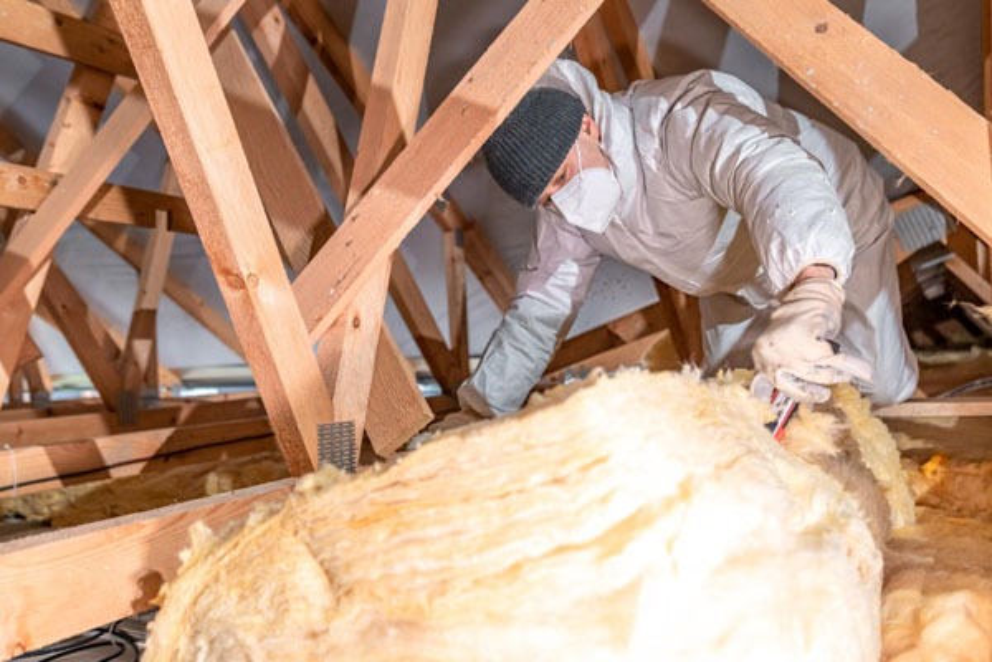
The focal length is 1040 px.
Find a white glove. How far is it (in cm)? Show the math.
Pixel: (807, 343)
Edges: (804, 401), (810, 278)
Size in the image = sqrt((810 - 804)^2 + (401 - 278)^2) = 123 px
Real size ≈ 19.9 cm
Depth = focal length * real size / size in the image = 1040 * 19.9 / 123 = 168.3 cm
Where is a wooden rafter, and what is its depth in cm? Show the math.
Pixel: (147, 310)
Edges: (131, 412), (171, 167)
Size in the image = sqrt((171 - 131)^2 + (412 - 167)^2) = 248 px
Real size ≈ 81.7 cm
Depth = focal length * real size / size in the image = 1040 * 81.7 / 248 = 342.6 cm
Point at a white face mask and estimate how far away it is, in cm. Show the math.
Pixel: (589, 197)
Edges: (582, 229), (596, 167)
Size in the image = sqrt((596 - 582)^2 + (229 - 167)^2) = 64 px
Real size ≈ 13.9 cm
Depth = focal length * real size / size in the image = 1040 * 13.9 / 64 = 225.9 cm
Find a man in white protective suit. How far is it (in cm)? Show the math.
Pixel: (700, 232)
Edges: (495, 179), (895, 285)
Size in the image = sqrt((895 - 495)^2 + (285 - 179)^2) = 414 px
Real size ≈ 91.3 cm
Depth = focal length * real size / size in the image = 1040 * 91.3 / 414 = 229.4 cm
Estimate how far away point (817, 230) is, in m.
1.792
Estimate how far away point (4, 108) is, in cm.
347.8
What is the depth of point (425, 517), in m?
1.306
